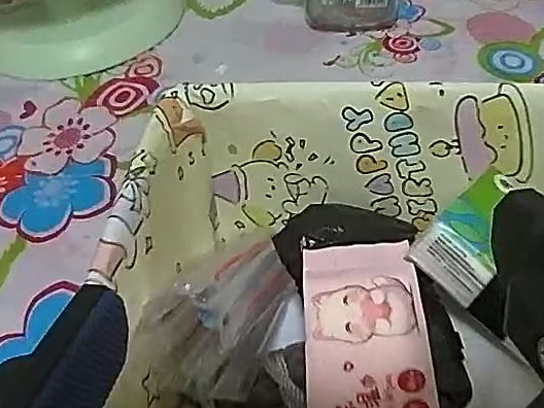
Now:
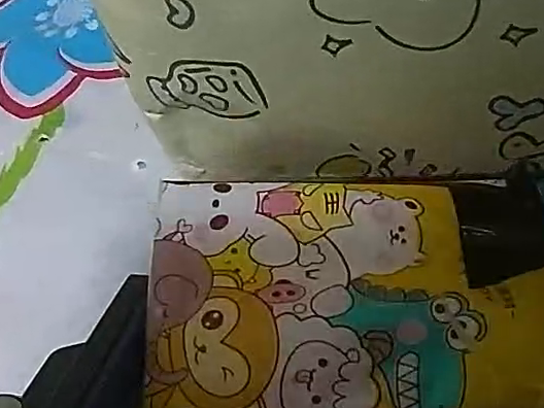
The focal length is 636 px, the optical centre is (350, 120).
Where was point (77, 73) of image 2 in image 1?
out of view
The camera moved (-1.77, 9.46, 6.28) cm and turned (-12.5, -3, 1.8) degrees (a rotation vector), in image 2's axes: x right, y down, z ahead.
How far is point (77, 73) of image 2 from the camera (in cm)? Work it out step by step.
In image 1: out of view, so can't triangulate
Estimated depth ≈ 17.6 cm
